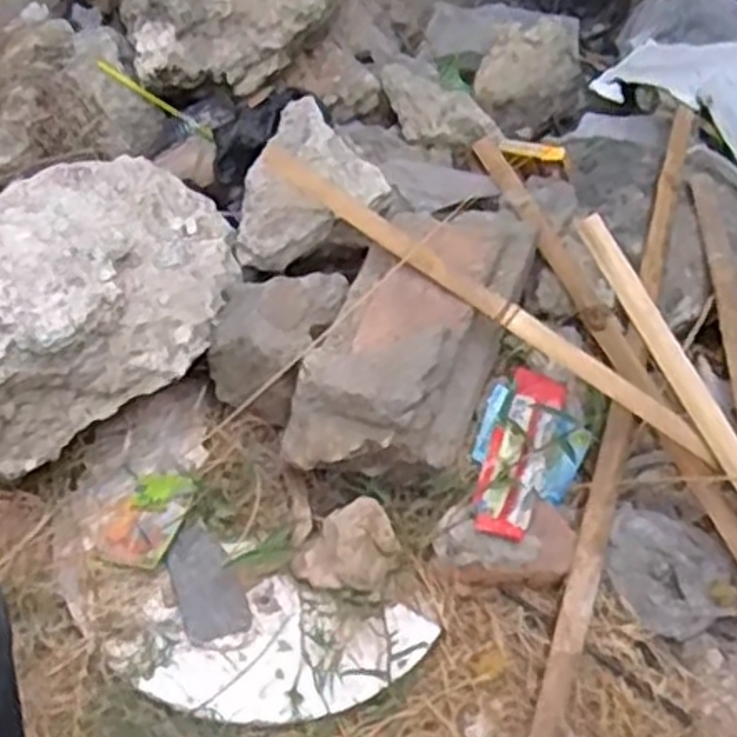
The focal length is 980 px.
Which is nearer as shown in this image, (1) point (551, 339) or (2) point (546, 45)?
(1) point (551, 339)

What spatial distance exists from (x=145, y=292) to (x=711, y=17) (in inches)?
36.27

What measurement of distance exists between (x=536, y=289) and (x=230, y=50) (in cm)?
44.5

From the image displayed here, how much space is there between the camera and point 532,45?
1277 mm

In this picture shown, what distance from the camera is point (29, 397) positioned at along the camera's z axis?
830 mm

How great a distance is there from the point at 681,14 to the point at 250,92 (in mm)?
641

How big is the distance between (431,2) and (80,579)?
38.84 inches

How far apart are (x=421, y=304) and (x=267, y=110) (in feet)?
1.11

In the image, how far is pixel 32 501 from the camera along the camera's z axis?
918mm

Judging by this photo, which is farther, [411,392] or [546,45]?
[546,45]

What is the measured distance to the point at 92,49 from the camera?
1.15 m

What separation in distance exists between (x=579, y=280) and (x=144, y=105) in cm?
55.4

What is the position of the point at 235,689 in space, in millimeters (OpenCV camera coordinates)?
(-115, 273, 840)

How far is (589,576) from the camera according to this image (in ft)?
2.99

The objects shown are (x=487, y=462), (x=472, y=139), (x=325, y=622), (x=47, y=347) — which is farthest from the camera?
(x=472, y=139)

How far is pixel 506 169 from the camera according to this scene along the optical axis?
114.2 cm

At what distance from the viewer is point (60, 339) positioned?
2.635 ft

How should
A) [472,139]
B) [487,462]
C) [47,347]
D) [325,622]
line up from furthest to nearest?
[472,139], [487,462], [325,622], [47,347]

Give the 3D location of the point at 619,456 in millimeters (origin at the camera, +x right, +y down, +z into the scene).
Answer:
(237, 82, 970)

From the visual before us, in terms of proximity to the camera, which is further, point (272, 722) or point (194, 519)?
point (194, 519)

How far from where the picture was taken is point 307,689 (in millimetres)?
842

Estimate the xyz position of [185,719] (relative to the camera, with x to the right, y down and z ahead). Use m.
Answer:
(-0.154, 0.293, 0.819)

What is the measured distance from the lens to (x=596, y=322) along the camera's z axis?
1043 millimetres
